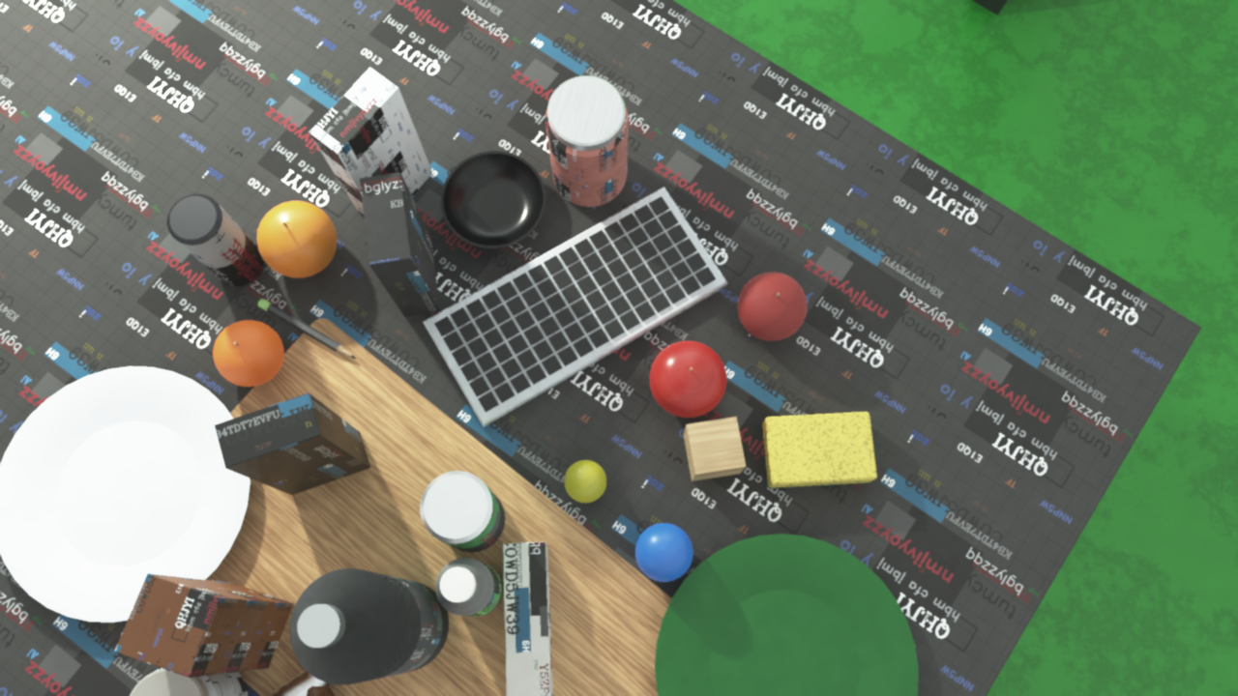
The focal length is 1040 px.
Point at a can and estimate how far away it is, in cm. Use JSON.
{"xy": [215, 240], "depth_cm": 100.9}
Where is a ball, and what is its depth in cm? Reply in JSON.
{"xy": [663, 552], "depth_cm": 99.7}
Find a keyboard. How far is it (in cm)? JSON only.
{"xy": [574, 305], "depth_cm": 110.3}
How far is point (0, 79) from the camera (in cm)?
118.9
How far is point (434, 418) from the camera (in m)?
1.088
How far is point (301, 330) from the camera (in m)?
1.105
